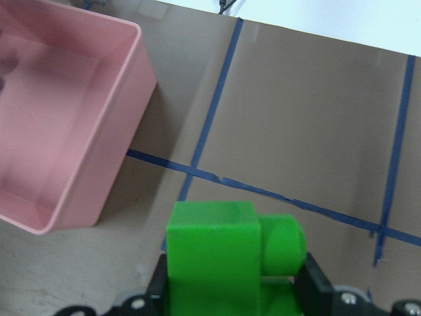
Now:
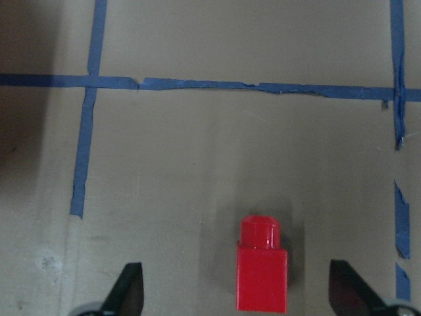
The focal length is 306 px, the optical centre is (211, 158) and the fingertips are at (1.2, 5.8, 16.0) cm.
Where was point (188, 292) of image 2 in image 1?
out of view
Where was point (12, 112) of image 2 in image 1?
[140, 177]
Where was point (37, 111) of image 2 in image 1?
[155, 180]
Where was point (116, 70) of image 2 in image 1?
[208, 168]
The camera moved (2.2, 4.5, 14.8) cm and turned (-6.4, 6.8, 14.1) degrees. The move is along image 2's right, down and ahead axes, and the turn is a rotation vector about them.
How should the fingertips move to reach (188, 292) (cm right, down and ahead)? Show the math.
Match in image 1: out of view, so can't triangulate
Depth by eye: about 21.9 cm
Right of the camera = (x - centre x) * depth / focal length = (188 - 211) * 21.9 / 306 = -1.6 cm
Down from the camera = (y - centre y) * depth / focal length = (292 - 158) * 21.9 / 306 = 9.6 cm
Offset = (right, down, depth) - fingertips = (-1.6, 9.6, 21.9) - (1.2, 5.8, 16.0) = (-2.8, 3.8, 5.9) cm
Between the fingers? no
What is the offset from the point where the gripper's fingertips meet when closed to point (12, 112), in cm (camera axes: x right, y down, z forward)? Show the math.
Match in image 1: (140, 177)
Lens distortion: small
With the camera's turn undone = (140, 177) rotated by (6.4, -6.8, -14.1) degrees = (104, 165)
Parallax in x = 104 - 12 = 92 px
Pixels from centre = 104 - 211 = -107 px
Depth = (focal length * move right - pixels from centre * move ahead) / parallax = (306 * 2.2 - (-107) * 14.8) / 92 = (673.2 - (-1583.6)) / 92 = 2256.8 / 92 = 24.5 cm
Right of the camera: about -16.1 cm
Down from the camera: about -3.7 cm
Offset = (right, down, depth) - fingertips = (-16.1, -3.7, 24.5) - (1.2, 5.8, 16.0) = (-17.3, -9.5, 8.5) cm
Between the fingers? no
